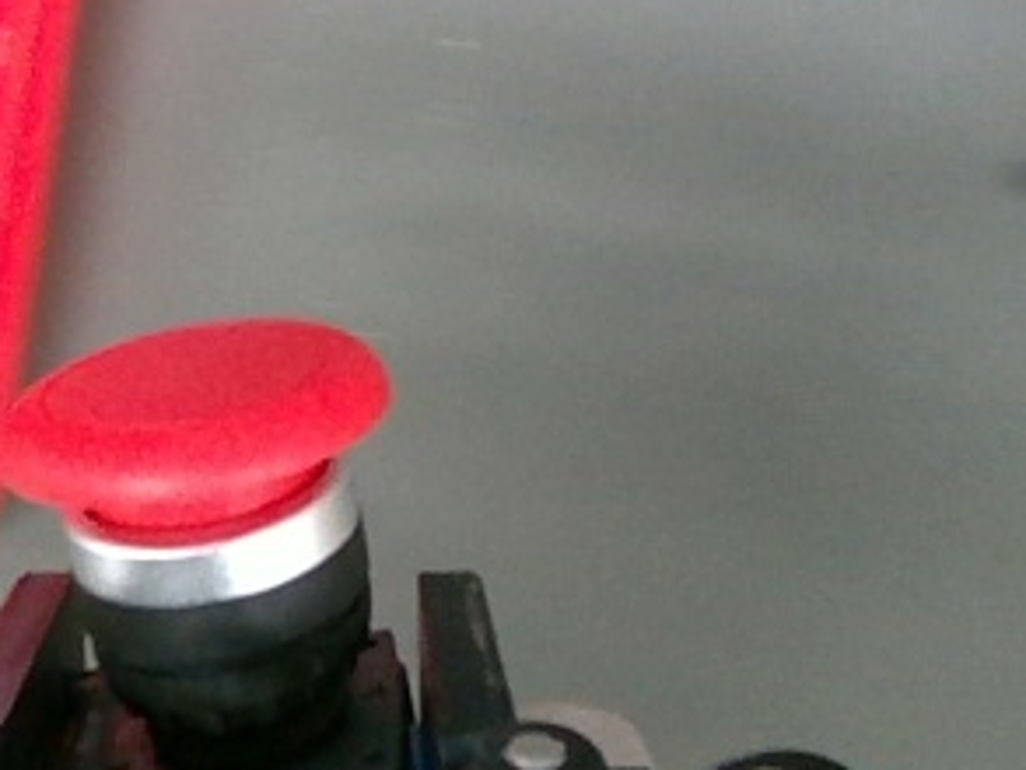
Input: Please report the distance between the lens and the red-capped button at (201, 407).
Output: Roughly 12.8 centimetres from the viewpoint.
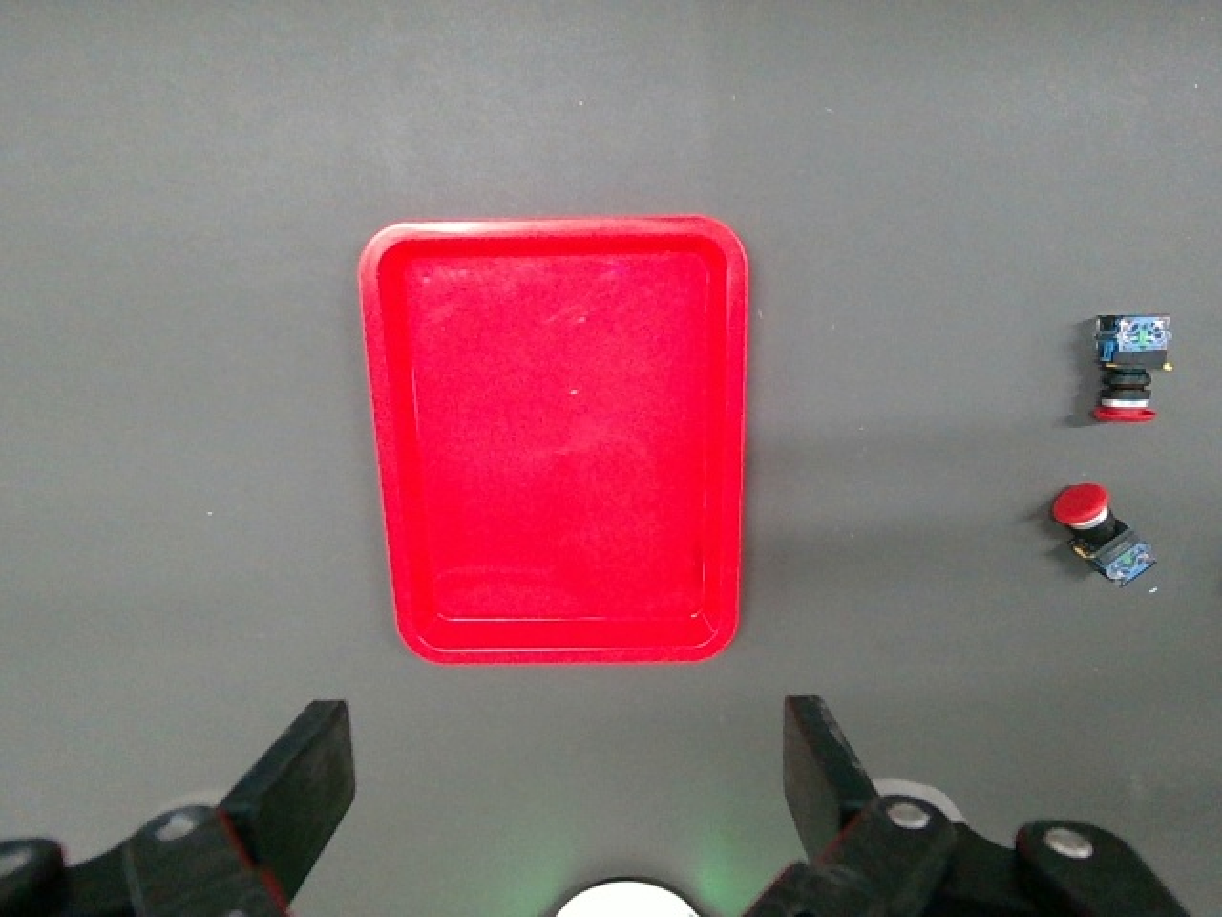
Input: Please report the distance between the lens and the red buttons at (1098, 526).
Output: Roughly 55.1 centimetres from the viewpoint.
